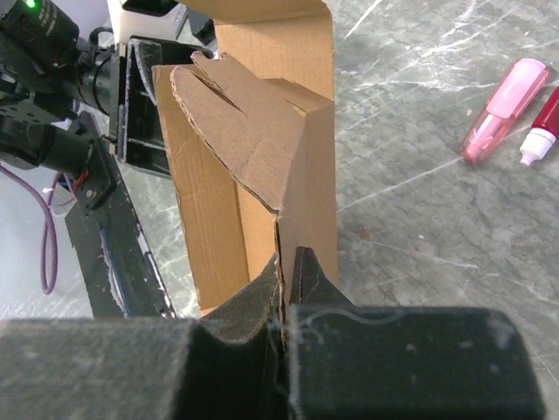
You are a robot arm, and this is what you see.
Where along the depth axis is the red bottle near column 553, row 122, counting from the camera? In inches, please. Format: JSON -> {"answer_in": 9.5}
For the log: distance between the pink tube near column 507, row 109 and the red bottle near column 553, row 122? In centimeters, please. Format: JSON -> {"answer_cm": 3.3}
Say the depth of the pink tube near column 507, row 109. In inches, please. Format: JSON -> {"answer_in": 10.4}
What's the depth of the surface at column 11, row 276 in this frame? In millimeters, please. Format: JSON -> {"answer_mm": 672}
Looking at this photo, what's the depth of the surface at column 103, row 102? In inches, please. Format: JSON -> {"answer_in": 13.4}
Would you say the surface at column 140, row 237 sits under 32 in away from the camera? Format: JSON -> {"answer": true}
